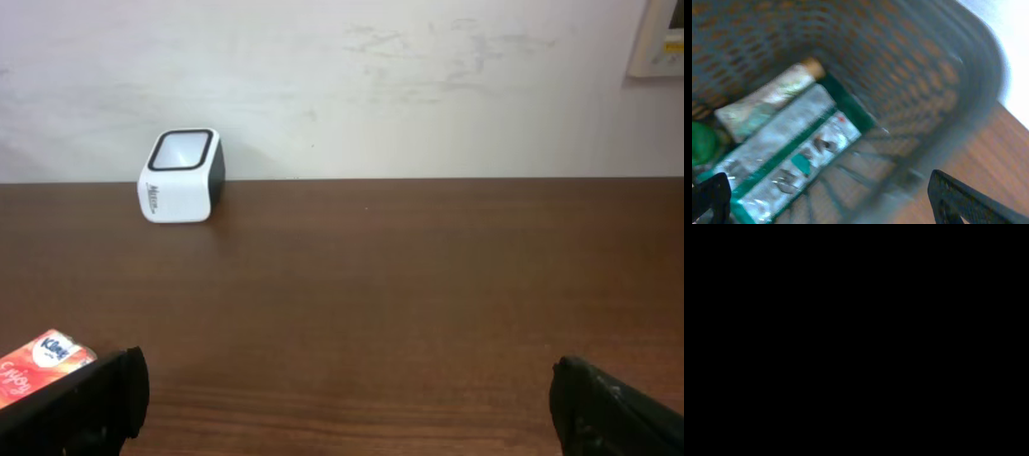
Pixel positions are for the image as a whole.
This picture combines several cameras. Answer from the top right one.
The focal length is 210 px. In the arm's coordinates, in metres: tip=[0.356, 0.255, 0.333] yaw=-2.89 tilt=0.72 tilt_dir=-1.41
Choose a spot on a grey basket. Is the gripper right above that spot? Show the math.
Grey basket: at (914, 70)
Spot straight below the gripper: (816, 168)
Offset right in the image ~ 0.127 m
Offset up in the image ~ 0.134 m
Image right, in the arm's axes = (cos(yaw), sin(yaw)) = (cos(-2.89), sin(-2.89)) = (-0.969, -0.249)
Image up, in the arm's axes = (-sin(yaw), cos(yaw)) = (0.249, -0.969)
Move = offset right * image right + offset up * image up = 0.127 * (-0.969, -0.249) + 0.134 * (0.249, -0.969) = (-0.090, -0.161) m
Goal = tip + move = (0.356, 0.255) + (-0.090, -0.161) = (0.266, 0.094) m
Length of the move = sqrt((-0.090)**2 + (-0.161)**2) = 0.184 m
Lined up (within 0.02 m)? 0.184 >= 0.02, so no
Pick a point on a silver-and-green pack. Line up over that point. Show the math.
Silver-and-green pack: at (791, 153)
Spot straight below the gripper: (816, 168)
Offset right in the image ~ -0.047 m
Offset up in the image ~ 0.027 m
Image right, in the arm's axes = (cos(yaw), sin(yaw)) = (cos(-2.89), sin(-2.89)) = (-0.969, -0.249)
Image up, in the arm's axes = (-sin(yaw), cos(yaw)) = (0.249, -0.969)
Move = offset right * image right + offset up * image up = -0.047 * (-0.969, -0.249) + 0.027 * (0.249, -0.969) = (0.052, -0.014) m
Goal = tip + move = (0.356, 0.255) + (0.052, -0.014) = (0.408, 0.241) m
Length of the move = sqrt(0.052**2 + (-0.014)**2) = 0.054 m
Lined up before the move (within 0.02 m)? 0.054 >= 0.02, so no
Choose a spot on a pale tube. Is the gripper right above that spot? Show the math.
Pale tube: at (764, 99)
Spot straight below the gripper: (816, 168)
Offset right in the image ~ -0.101 m
Offset up in the image ~ 0.125 m
Image right, in the arm's axes = (cos(yaw), sin(yaw)) = (cos(-2.89), sin(-2.89)) = (-0.969, -0.249)
Image up, in the arm's axes = (-sin(yaw), cos(yaw)) = (0.249, -0.969)
Move = offset right * image right + offset up * image up = -0.101 * (-0.969, -0.249) + 0.125 * (0.249, -0.969) = (0.129, -0.096) m
Goal = tip + move = (0.356, 0.255) + (0.129, -0.096) = (0.485, 0.159) m
Length of the move = sqrt(0.129**2 + (-0.096)**2) = 0.161 m
Lined up (within 0.02 m)? 0.161 >= 0.02, so no
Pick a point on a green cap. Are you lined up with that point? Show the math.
Green cap: at (692, 143)
Spot straight below the gripper: (816, 168)
Offset right in the image ~ -0.191 m
Offset up in the image ~ 0.038 m
Image right, in the arm's axes = (cos(yaw), sin(yaw)) = (cos(-2.89), sin(-2.89)) = (-0.969, -0.249)
Image up, in the arm's axes = (-sin(yaw), cos(yaw)) = (0.249, -0.969)
Move = offset right * image right + offset up * image up = -0.191 * (-0.969, -0.249) + 0.038 * (0.249, -0.969) = (0.195, 0.011) m
Goal = tip + move = (0.356, 0.255) + (0.195, 0.011) = (0.551, 0.266) m
Length of the move = sqrt(0.195**2 + 0.011**2) = 0.195 m
Lined up (within 0.02 m)? 0.195 >= 0.02, so no
